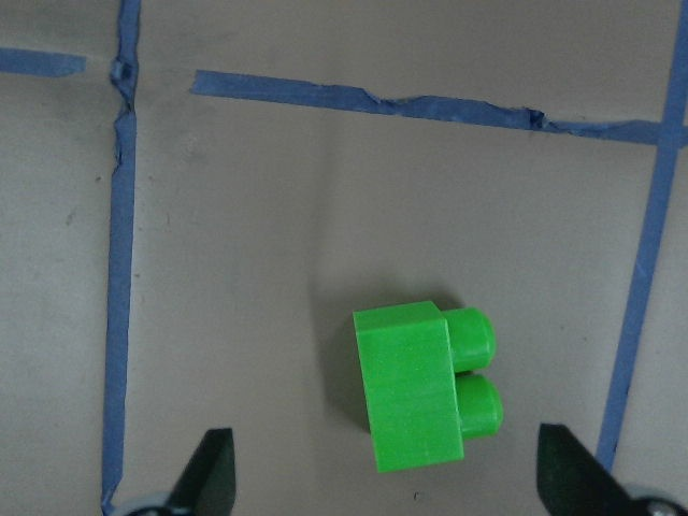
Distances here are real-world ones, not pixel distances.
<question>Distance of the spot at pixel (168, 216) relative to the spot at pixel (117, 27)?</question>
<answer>0.081 m</answer>
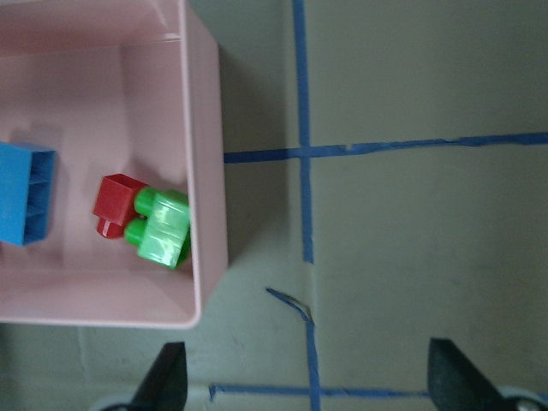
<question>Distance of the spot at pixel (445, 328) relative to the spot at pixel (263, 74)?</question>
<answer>0.284 m</answer>
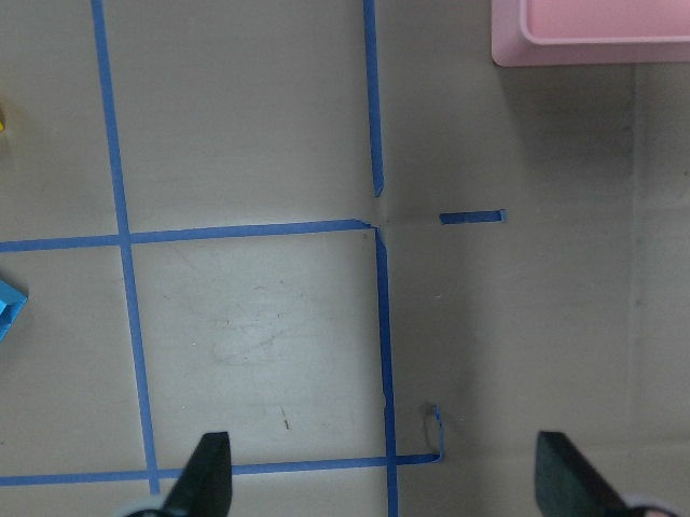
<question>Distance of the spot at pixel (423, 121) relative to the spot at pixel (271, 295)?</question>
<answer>0.215 m</answer>
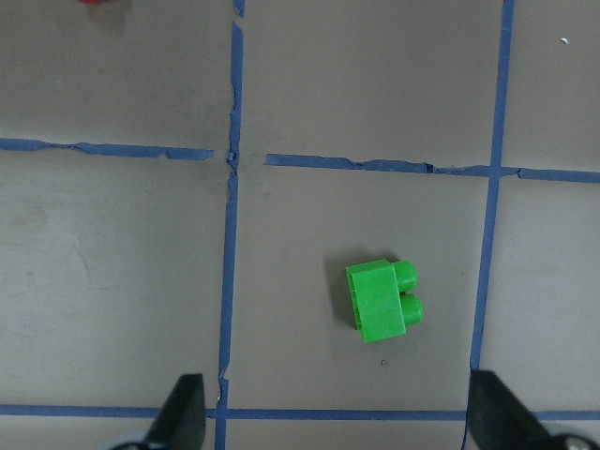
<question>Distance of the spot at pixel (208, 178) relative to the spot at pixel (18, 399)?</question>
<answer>0.270 m</answer>
